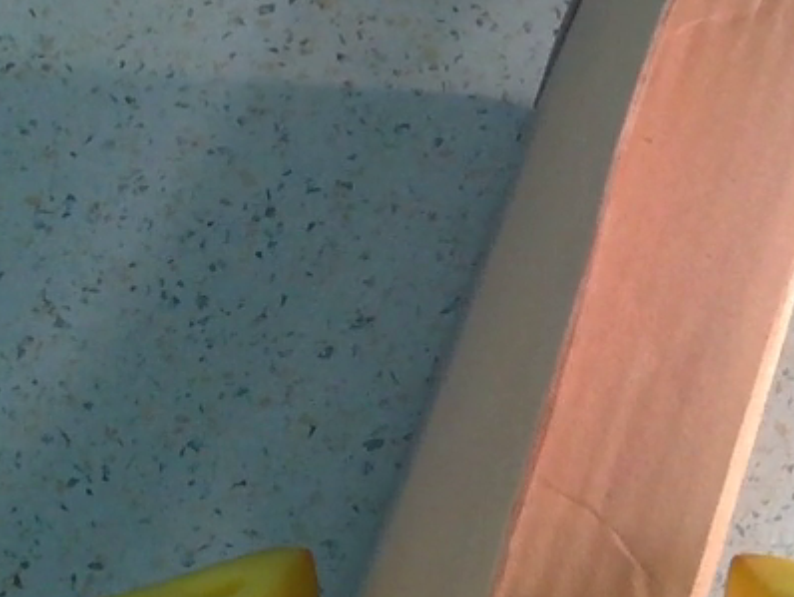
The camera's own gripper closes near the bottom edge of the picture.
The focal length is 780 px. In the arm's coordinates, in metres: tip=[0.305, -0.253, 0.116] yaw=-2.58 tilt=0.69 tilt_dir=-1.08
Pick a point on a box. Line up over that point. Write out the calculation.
Box: pixel (649, 374)
Spot straight below the gripper: (497, 534)
Error right in the picture ≈ 0.015 m
Error up in the picture ≈ 0.026 m
Picture right, in the arm's axes = (cos(yaw), sin(yaw)) = (cos(-2.58), sin(-2.58)) = (-0.846, -0.533)
Picture up, in the arm's axes = (-sin(yaw), cos(yaw)) = (0.533, -0.846)
Move = error right × picture right + error up × picture up = 0.015 × (-0.846, -0.533) + 0.026 × (0.533, -0.846) = (0.001, -0.030) m
Target = tip + move = (0.305, -0.253) + (0.001, -0.030) = (0.306, -0.283) m
Distance to move = √(0.001² + (-0.030)²) = 0.030 m
Already lined up (within 0.02 m)? 0.030 ≥ 0.02, so no
